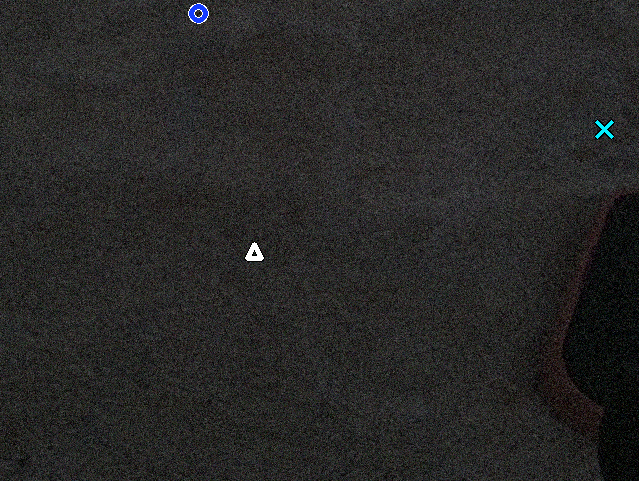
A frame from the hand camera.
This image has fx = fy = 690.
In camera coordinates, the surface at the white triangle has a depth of 17.8 cm.
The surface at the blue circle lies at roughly 24.2 cm from the camera.
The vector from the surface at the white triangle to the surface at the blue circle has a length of 11.0 cm.
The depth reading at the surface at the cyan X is 22.8 cm.
